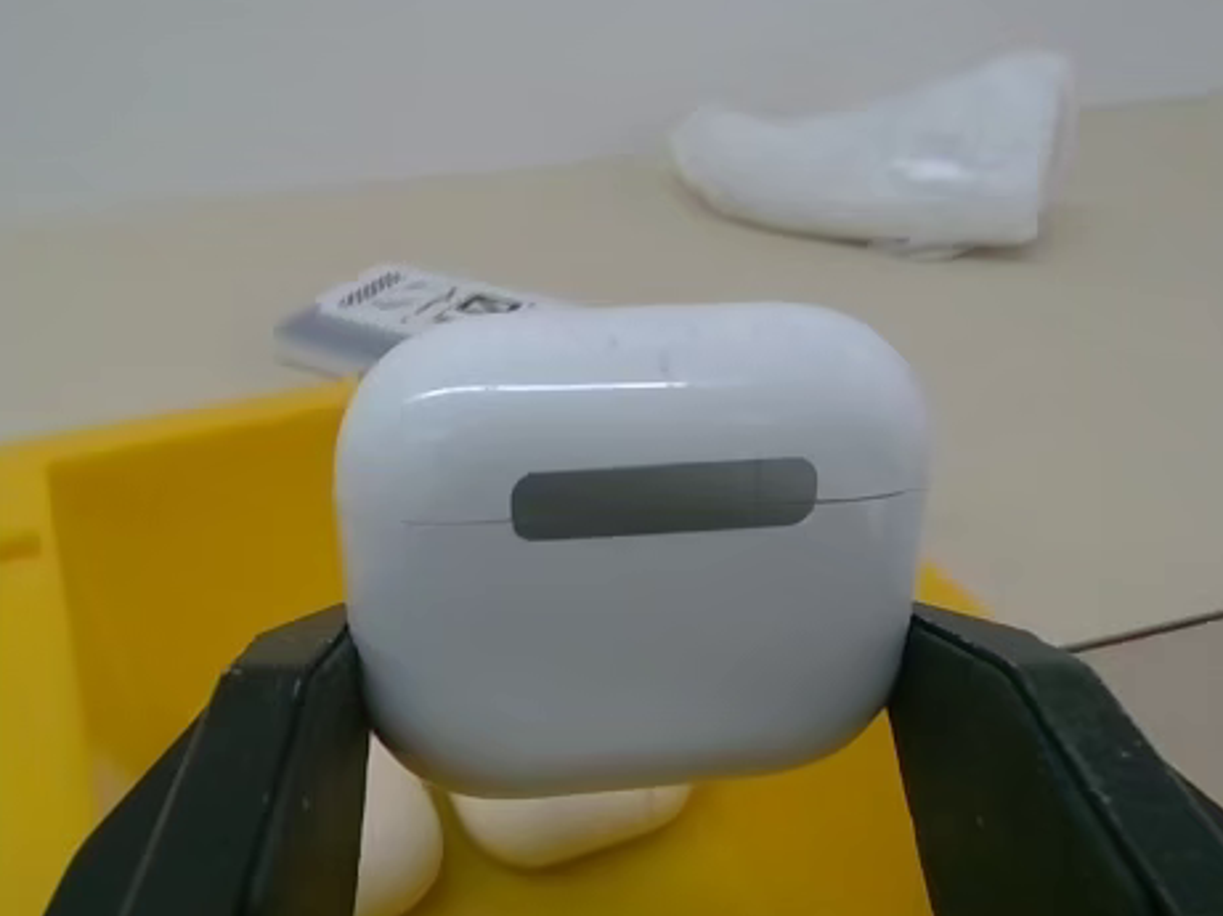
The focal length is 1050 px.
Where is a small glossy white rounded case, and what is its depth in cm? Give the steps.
Location: (630, 527)
Edges: (345, 561), (918, 536)
Apparent size = sqrt((918 - 345)^2 + (561 - 536)^2) = 574 px
Physical size: about 4.8 cm
Depth = focal length * physical size / apparent size = 1050 * 4.8 / 574 = 8.8 cm
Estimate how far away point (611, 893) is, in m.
0.177
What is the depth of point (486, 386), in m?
0.083
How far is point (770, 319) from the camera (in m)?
0.086
